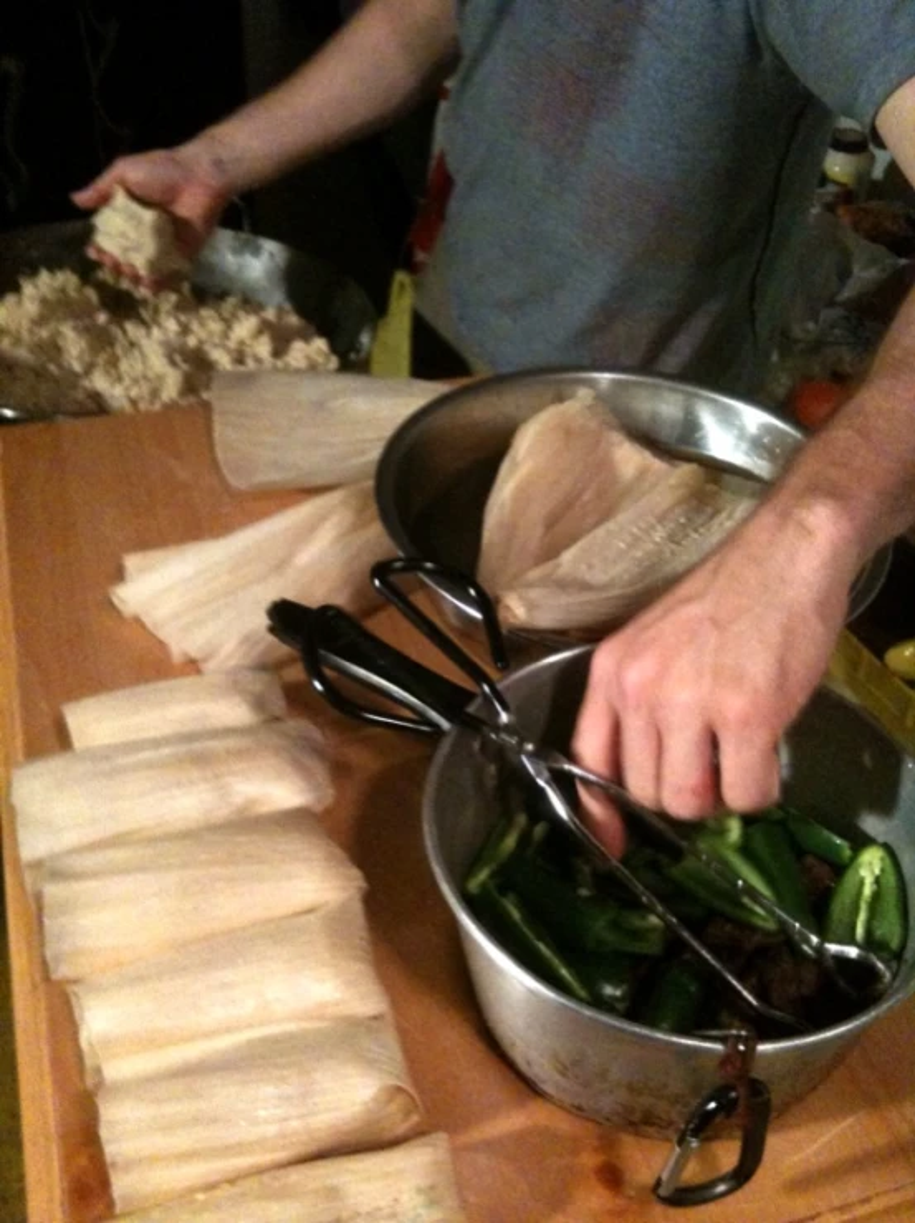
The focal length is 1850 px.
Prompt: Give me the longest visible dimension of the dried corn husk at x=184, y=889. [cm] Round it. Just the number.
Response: 13

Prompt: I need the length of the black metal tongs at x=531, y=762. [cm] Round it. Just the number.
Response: 31

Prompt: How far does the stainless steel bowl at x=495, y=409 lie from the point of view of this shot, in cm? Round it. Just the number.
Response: 97

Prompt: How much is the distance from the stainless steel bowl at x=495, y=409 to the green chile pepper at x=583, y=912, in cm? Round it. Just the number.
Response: 32

